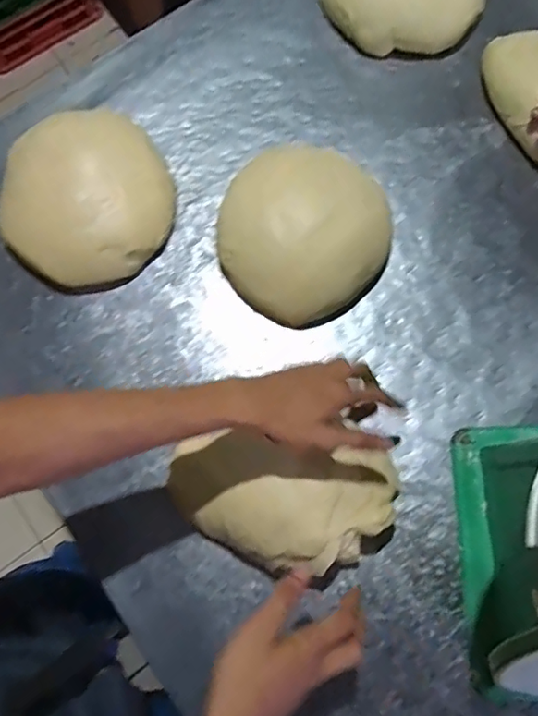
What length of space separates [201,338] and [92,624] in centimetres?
32.0

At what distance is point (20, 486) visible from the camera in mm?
396

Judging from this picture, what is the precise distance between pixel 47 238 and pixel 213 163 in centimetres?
22.4

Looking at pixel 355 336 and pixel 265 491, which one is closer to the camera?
pixel 265 491

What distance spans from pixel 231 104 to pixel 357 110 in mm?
162

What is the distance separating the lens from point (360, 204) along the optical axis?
589 mm

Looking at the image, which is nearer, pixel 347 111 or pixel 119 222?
pixel 119 222

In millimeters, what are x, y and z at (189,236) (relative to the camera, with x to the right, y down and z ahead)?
(-97, -149, 664)

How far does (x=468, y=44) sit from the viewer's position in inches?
27.78

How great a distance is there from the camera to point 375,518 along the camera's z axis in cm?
52.8

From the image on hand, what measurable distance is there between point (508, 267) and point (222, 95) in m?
0.42

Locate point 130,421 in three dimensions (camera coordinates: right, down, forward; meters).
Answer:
(-0.105, 0.049, 0.416)

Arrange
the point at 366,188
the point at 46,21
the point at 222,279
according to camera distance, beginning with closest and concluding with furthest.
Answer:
1. the point at 366,188
2. the point at 222,279
3. the point at 46,21

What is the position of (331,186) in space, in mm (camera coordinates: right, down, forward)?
(67, -184, 580)

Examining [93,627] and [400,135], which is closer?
[93,627]

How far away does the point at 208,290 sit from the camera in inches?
25.52

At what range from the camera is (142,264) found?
0.65m

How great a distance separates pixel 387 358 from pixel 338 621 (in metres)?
0.29

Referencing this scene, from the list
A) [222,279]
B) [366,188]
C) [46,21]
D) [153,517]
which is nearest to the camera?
[366,188]

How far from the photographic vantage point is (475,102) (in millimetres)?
684

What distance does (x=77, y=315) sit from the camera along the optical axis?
0.64 meters

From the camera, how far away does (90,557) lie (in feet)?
2.34

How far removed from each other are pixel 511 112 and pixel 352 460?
462 millimetres
